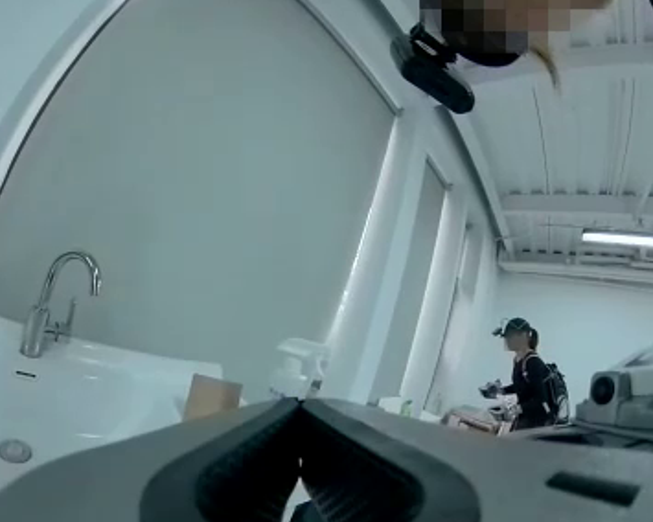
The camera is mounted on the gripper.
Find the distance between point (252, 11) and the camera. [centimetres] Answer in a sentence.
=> The distance from the camera to point (252, 11) is 99.3 centimetres.
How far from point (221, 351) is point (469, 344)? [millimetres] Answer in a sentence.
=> Measured in 3D, the distance from point (469, 344) to point (221, 351) is 3091 millimetres.
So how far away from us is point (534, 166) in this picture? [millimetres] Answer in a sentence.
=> The range from the camera to point (534, 166) is 2550 millimetres.
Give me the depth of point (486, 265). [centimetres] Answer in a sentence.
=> Looking through the camera, point (486, 265) is about 347.6 centimetres away.
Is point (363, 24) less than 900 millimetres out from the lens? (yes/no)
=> no
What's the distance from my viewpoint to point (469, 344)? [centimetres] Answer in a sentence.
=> The distance from the camera to point (469, 344) is 313.4 centimetres.
